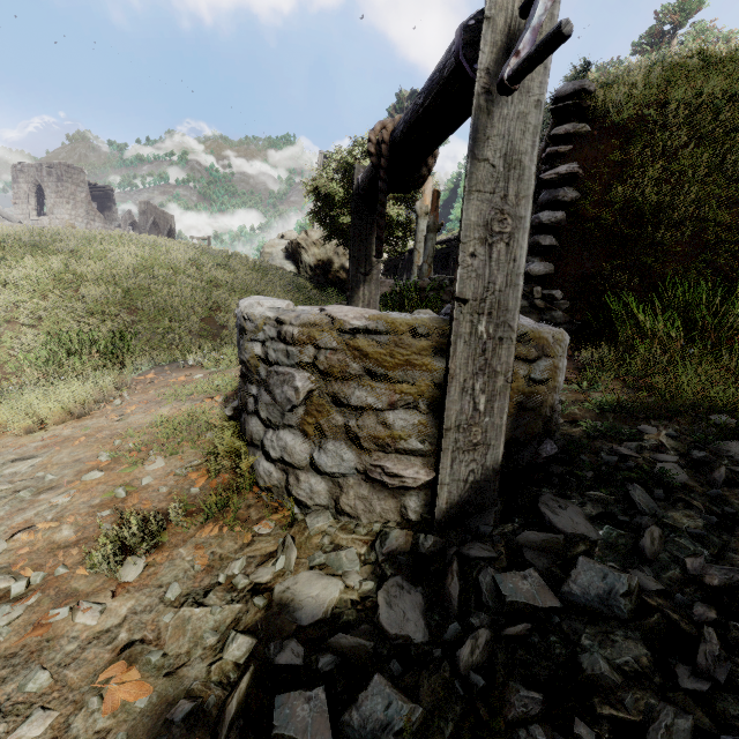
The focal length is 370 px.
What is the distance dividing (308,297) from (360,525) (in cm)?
1169

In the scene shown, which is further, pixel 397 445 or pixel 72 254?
pixel 72 254

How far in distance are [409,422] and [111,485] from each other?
1842 millimetres

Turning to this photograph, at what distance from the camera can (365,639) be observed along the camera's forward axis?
112 centimetres

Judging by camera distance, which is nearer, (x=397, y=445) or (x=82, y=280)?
(x=397, y=445)

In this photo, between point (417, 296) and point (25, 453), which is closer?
point (25, 453)

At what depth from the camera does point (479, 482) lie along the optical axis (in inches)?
60.8

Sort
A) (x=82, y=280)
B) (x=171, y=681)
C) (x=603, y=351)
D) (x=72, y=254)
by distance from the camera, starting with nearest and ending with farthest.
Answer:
1. (x=171, y=681)
2. (x=603, y=351)
3. (x=82, y=280)
4. (x=72, y=254)

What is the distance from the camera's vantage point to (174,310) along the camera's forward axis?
7031 millimetres

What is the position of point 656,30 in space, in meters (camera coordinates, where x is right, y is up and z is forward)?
(15.97, 18.86, 20.56)

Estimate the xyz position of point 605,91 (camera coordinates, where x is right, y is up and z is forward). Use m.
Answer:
(2.78, 3.27, 4.35)

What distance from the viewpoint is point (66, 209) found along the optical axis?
30391 mm

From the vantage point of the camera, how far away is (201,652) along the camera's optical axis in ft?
3.71

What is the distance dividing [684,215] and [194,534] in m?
5.17

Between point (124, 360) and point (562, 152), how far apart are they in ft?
23.0

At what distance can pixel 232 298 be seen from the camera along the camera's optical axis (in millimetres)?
8438

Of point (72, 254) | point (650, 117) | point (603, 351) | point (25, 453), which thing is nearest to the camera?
point (25, 453)

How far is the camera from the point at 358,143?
52.5 ft

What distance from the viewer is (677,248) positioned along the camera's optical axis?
12.3 feet

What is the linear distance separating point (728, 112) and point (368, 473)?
5.31 metres

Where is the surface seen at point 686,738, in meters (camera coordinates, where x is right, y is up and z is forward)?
(0.71, -0.82, 0.82)

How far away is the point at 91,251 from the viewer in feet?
25.8

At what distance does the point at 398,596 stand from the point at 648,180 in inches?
191
